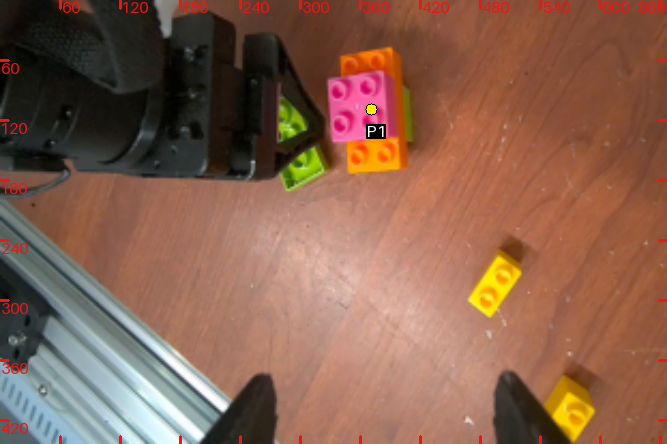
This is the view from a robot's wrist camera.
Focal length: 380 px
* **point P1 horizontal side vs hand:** Left.
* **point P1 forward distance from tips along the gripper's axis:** 4.9 in.
